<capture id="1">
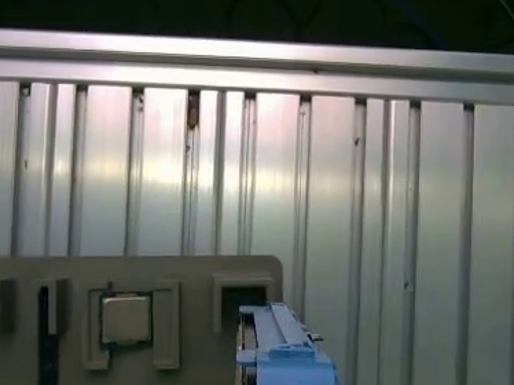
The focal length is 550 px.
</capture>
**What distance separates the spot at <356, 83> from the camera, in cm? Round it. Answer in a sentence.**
It's roughly 40cm from the lens.

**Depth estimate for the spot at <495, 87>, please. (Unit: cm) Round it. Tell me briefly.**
Estimated at 40cm.

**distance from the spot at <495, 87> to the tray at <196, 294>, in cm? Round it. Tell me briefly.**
Around 26cm, point to point.

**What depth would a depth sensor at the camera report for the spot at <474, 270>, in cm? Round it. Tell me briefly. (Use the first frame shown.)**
39cm.

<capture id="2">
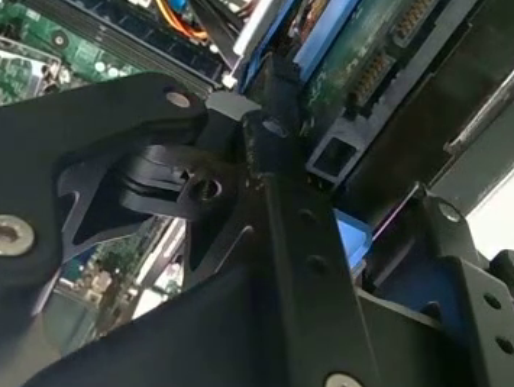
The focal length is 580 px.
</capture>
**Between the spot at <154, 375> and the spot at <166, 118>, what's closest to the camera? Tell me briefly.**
Closer: the spot at <154, 375>

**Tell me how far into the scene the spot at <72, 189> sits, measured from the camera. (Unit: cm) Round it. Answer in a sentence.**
I'd say 10cm.

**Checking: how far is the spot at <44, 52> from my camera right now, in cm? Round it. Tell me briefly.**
About 37cm from the camera.

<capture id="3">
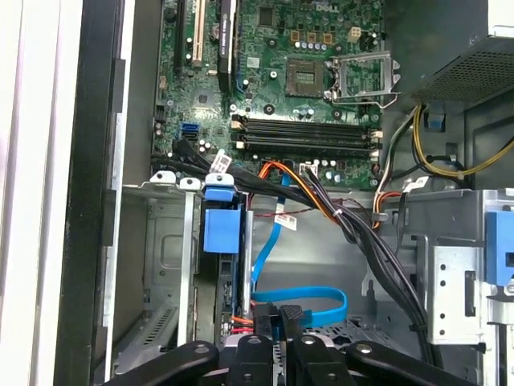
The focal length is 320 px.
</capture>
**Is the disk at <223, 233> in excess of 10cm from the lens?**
yes

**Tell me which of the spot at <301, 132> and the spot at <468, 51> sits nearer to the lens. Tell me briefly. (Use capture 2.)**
The spot at <468, 51>, by the look of it.

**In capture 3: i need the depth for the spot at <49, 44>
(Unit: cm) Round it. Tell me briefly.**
Looks like 35cm.

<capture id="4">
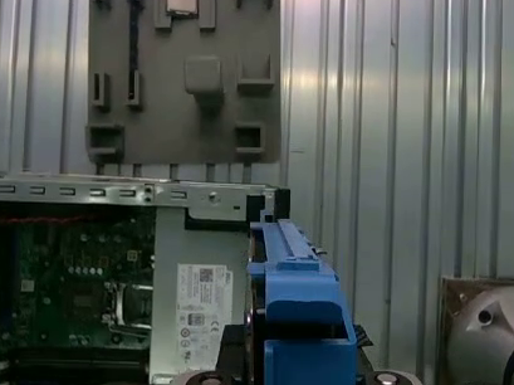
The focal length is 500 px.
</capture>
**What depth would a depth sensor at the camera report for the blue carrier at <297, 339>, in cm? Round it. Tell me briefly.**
Close to 12cm.

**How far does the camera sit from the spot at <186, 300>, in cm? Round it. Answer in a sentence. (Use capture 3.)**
It's about 19cm away.

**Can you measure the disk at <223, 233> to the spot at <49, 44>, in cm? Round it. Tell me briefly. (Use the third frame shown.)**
Close to 32cm.

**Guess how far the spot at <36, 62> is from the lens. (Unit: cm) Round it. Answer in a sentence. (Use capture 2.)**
It's about 37cm away.

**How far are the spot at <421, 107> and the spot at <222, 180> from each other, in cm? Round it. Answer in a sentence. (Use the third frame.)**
That's roughly 27cm.

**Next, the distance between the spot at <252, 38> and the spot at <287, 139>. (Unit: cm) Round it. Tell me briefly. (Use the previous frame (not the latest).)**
Straight line: 12cm.

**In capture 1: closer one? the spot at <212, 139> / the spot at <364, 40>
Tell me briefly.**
Looks like the spot at <212, 139>.

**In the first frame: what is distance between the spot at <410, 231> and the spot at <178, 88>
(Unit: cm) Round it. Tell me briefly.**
Just about 20cm.

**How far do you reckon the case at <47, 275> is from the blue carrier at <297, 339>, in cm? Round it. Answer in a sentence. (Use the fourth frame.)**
They're about 47cm apart.

